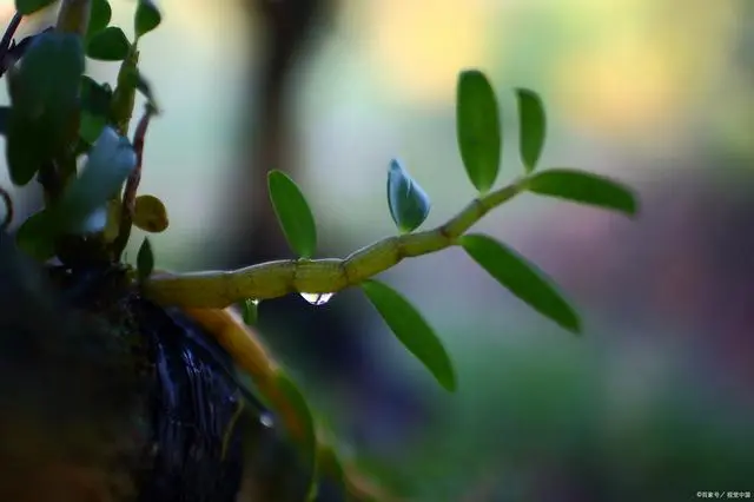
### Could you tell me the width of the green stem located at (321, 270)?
~0.005 m

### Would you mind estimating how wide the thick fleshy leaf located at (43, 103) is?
~0.009 m

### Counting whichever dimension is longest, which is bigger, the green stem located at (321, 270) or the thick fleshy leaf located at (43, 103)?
The green stem

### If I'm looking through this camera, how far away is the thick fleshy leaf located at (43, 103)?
~0.170 m

